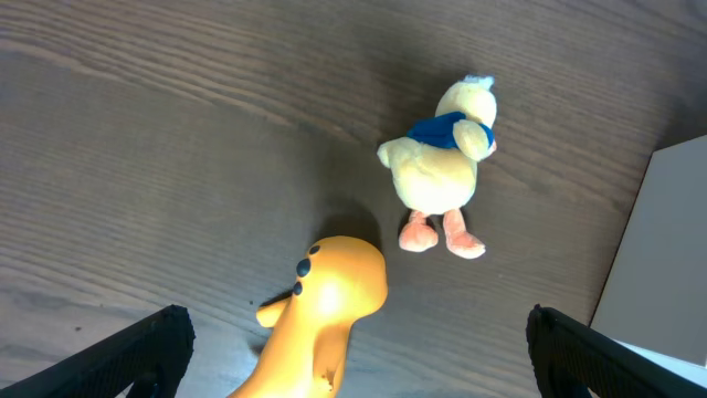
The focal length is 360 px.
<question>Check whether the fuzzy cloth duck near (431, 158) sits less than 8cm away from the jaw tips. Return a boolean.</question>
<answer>false</answer>
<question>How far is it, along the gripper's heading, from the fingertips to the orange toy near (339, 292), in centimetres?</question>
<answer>approx. 12cm</answer>
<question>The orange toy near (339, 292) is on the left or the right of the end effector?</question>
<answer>left</answer>
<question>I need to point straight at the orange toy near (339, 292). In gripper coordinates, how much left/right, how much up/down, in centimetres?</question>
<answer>left 1cm, down 9cm</answer>
